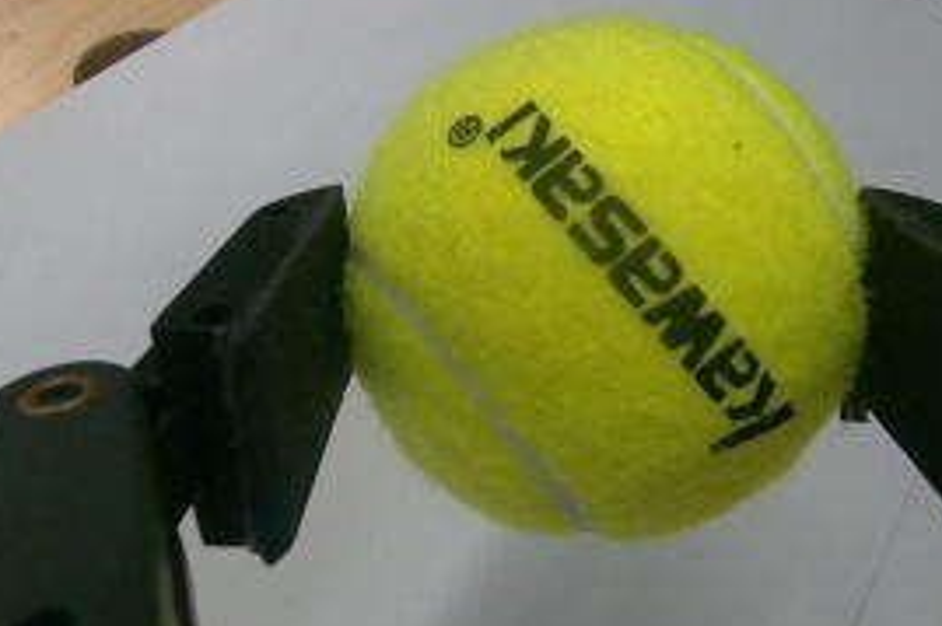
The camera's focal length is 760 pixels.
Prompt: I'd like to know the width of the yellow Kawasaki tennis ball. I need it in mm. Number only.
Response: 67

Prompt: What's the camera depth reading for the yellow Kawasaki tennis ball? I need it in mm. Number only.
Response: 89

